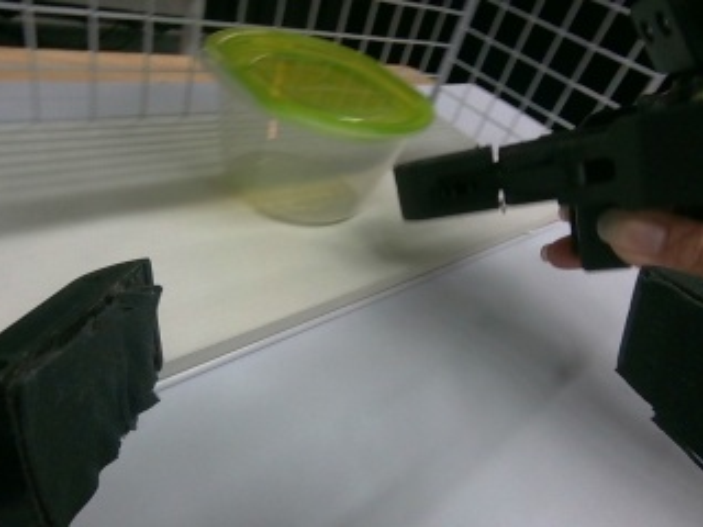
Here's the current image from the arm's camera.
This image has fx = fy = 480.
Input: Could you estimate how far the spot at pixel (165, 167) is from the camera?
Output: 9.2 in.
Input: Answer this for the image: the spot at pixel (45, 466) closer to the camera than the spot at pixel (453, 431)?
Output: yes
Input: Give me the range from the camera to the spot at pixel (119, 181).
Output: About 8.5 in from the camera.
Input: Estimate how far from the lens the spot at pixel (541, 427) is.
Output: It's roughly 8.0 in from the lens.
